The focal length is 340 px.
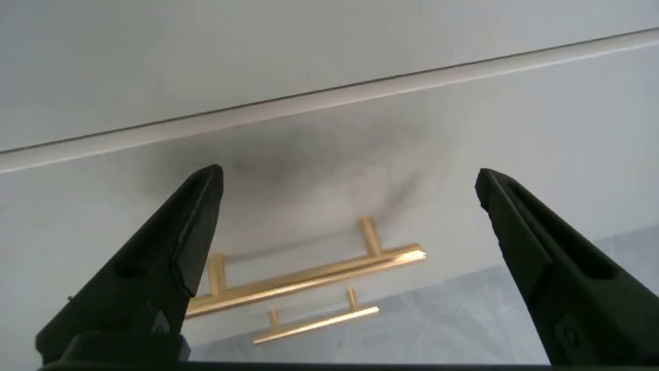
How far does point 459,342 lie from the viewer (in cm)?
57.9

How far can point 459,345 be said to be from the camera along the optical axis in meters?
0.577

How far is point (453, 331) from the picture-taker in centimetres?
58.7

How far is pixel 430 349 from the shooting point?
57.5 centimetres

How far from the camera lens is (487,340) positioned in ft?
1.898

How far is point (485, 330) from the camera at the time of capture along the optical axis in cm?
58.6
